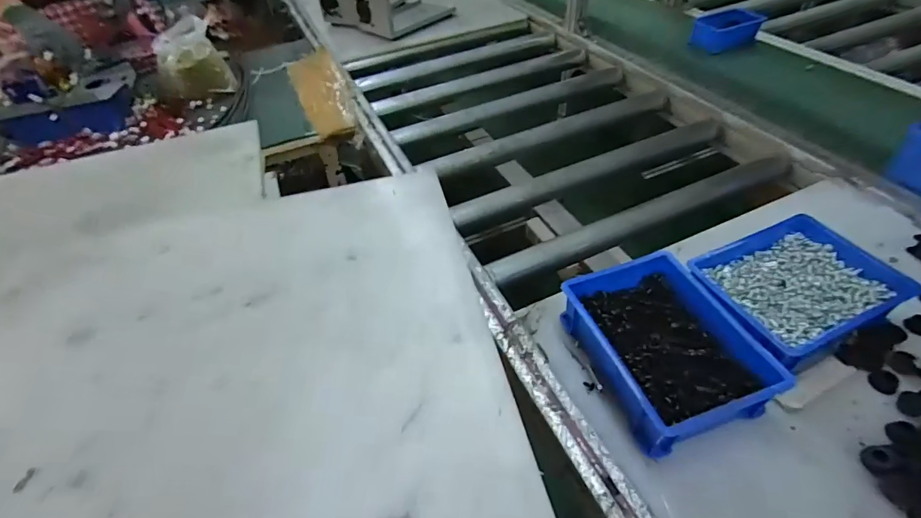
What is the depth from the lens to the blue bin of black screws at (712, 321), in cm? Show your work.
Edges: (623, 263), (725, 423)
Real size across the view ≈ 20.7 cm
Size in the image = sqrt((725 - 623)^2 + (423 - 263)^2) = 190 px
Focal length ≈ 450 px
Distance from the camera = focal length * real size / size in the image = 450 * 20.7 / 190 = 49.0 cm
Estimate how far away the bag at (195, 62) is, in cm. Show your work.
Edges: (187, 14), (231, 93)
Real size across the view ≈ 21.9 cm
Size in the image = sqrt((231 - 187)^2 + (93 - 14)^2) = 90 px
Distance from the camera = focal length * real size / size in the image = 450 * 21.9 / 90 = 109.5 cm
